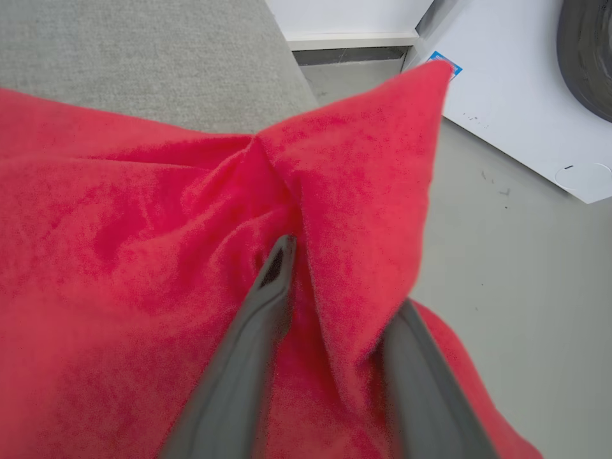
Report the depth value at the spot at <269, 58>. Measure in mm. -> 190 mm
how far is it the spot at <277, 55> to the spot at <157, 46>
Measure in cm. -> 7.1 cm
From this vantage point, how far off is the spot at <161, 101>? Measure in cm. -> 14.6 cm
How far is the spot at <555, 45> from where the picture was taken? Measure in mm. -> 442 mm
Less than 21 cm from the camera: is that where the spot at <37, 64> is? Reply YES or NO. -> YES
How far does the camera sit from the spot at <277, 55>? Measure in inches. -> 7.7 in
